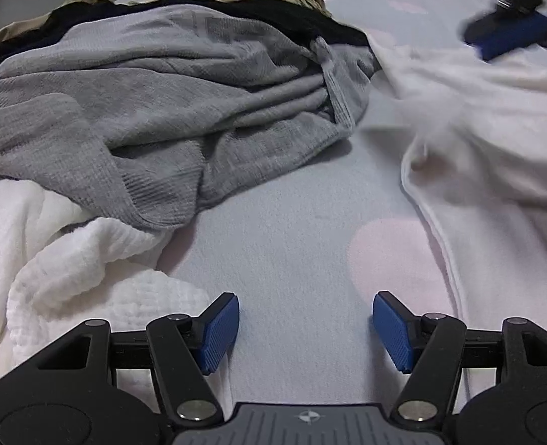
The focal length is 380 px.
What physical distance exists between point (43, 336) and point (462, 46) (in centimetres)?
50.5

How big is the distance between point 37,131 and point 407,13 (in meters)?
0.52

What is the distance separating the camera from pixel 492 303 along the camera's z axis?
15.9 cm

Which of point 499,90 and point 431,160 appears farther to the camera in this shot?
point 499,90

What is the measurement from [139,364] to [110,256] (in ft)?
0.21

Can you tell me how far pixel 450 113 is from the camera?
0.25m

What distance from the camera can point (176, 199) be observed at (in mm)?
181

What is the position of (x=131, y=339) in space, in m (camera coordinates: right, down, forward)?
(-0.039, 0.032, 0.094)

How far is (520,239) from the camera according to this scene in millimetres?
181

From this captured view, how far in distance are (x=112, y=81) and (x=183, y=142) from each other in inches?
2.40

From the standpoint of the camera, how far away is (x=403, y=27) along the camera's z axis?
1.400 ft

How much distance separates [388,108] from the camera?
284 mm

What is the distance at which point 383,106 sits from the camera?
0.938 ft

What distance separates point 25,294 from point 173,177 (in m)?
0.09

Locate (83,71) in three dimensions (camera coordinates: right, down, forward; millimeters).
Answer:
(-118, -90, 194)

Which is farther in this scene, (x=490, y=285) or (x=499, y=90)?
(x=499, y=90)

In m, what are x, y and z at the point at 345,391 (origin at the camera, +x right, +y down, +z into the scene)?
(0.028, 0.070, 0.141)

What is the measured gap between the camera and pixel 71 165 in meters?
0.15

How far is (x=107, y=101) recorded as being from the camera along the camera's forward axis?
0.19 metres

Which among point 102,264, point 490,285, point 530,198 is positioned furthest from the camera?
point 530,198

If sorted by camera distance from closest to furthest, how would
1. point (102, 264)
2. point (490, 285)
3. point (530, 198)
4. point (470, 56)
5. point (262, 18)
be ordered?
point (102, 264)
point (490, 285)
point (530, 198)
point (262, 18)
point (470, 56)

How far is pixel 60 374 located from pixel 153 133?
5.81 inches

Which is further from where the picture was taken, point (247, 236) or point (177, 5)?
point (177, 5)
